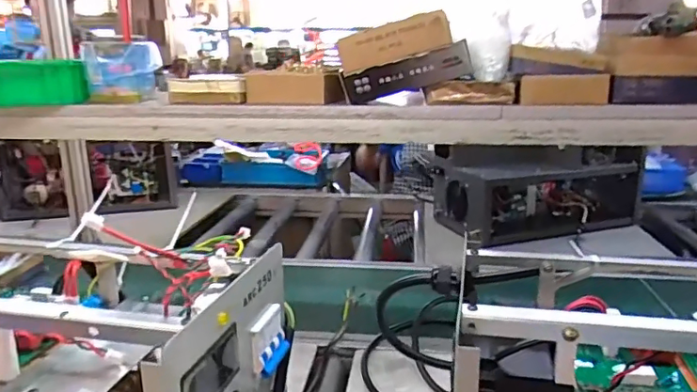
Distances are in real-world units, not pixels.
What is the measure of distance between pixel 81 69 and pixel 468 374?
894mm

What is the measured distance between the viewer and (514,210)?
1.452 m

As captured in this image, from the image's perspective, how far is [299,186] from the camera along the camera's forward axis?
1.993 metres

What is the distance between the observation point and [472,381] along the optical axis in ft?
1.105

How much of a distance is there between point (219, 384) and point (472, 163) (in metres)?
1.156

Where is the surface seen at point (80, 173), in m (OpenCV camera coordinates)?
(-0.644, -0.054, 1.299)

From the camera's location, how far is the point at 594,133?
0.813 metres

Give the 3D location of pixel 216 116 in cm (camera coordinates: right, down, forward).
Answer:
(-21.9, -13.3, 89.6)

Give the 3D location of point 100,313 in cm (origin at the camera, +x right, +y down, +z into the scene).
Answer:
(-17.5, 8.3, 38.1)

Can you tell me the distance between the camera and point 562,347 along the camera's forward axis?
357 mm

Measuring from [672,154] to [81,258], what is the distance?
2.042m

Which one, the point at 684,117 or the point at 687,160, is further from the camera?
the point at 687,160

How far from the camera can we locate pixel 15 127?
0.956m

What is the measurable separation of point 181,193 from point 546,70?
1.527m

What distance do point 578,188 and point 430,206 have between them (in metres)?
0.456

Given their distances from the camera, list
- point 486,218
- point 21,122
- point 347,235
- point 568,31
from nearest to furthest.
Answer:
1. point 568,31
2. point 21,122
3. point 486,218
4. point 347,235

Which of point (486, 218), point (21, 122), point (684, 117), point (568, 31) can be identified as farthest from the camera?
point (486, 218)

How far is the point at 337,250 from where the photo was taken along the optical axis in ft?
7.217

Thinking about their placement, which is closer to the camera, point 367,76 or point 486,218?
point 367,76

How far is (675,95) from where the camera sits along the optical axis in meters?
0.784

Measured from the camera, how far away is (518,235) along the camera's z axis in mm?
1501

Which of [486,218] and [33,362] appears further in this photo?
[486,218]

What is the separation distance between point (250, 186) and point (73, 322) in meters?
1.644
